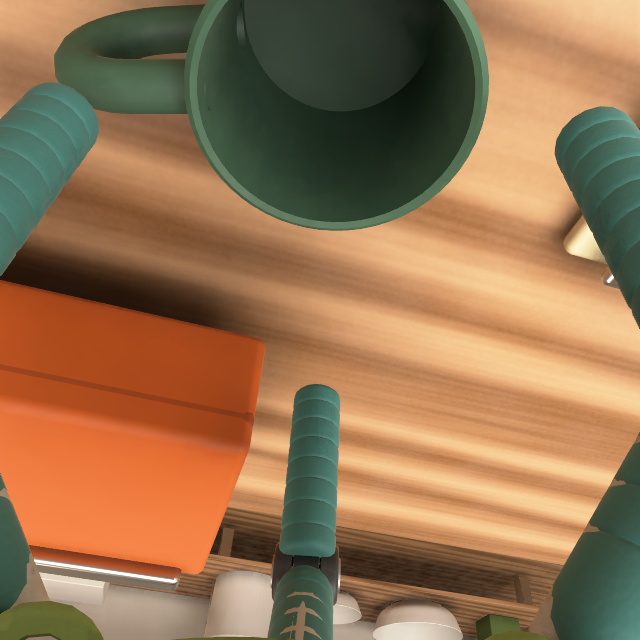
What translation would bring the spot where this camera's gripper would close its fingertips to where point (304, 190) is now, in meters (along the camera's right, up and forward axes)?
(-0.004, 0.014, 0.010)

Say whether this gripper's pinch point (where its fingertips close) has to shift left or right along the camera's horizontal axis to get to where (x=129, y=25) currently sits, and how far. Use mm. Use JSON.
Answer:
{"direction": "left", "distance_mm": 47}

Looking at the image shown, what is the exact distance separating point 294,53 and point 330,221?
0.185 feet

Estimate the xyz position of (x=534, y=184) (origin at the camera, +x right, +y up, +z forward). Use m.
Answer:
(0.072, 0.045, 0.188)

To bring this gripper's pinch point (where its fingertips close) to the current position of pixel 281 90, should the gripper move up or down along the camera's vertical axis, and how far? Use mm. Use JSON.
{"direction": "up", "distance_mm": 49}

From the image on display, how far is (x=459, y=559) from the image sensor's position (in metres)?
2.398

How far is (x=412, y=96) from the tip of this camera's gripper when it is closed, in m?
0.055

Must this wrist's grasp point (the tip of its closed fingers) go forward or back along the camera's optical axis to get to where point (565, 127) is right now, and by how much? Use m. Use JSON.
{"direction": "back", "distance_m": 0.026}

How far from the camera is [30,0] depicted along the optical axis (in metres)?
0.155

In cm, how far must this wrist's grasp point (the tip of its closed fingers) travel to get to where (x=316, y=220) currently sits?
0.7

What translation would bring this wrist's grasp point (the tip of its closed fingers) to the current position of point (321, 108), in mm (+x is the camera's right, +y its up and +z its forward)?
(0, 45, 38)

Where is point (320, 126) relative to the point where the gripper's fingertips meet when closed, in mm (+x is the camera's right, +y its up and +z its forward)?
(0, 38, 32)

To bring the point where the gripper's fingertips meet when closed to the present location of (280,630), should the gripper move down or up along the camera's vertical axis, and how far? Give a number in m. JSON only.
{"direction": "down", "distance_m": 0.080}

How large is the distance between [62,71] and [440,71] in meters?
0.088

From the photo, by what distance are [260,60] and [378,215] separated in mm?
63

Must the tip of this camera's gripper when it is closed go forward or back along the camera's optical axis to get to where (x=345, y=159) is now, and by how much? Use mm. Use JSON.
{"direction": "forward", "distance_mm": 21}

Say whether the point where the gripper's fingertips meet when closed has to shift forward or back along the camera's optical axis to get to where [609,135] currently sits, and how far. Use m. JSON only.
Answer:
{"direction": "back", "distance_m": 0.035}

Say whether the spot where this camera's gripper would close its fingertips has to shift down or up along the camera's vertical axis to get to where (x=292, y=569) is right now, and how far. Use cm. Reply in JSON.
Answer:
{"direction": "down", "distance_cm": 7.7}

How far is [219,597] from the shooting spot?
1972 millimetres

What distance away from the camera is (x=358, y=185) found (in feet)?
0.463
